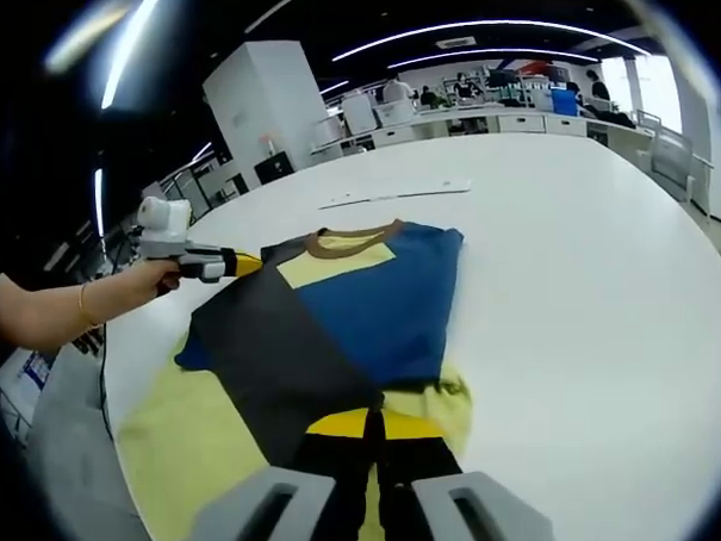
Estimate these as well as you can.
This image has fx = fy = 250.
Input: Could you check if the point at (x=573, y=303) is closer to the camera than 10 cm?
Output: No
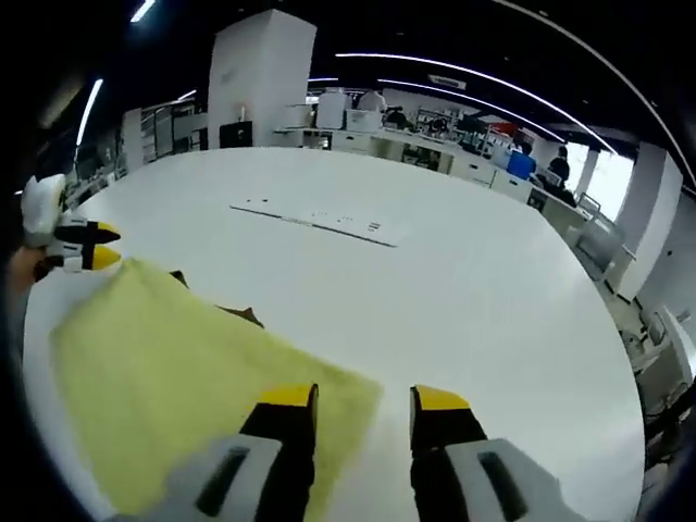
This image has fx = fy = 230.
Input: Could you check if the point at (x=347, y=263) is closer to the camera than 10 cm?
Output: No
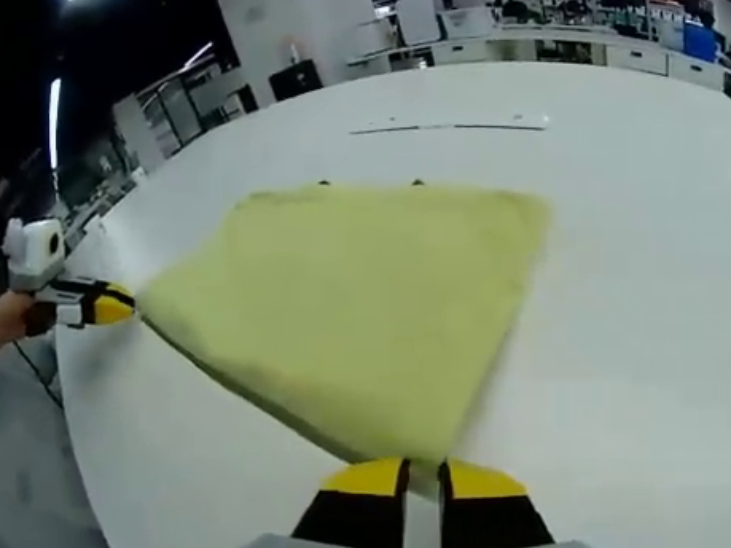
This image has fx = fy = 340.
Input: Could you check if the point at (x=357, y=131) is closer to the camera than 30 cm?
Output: No
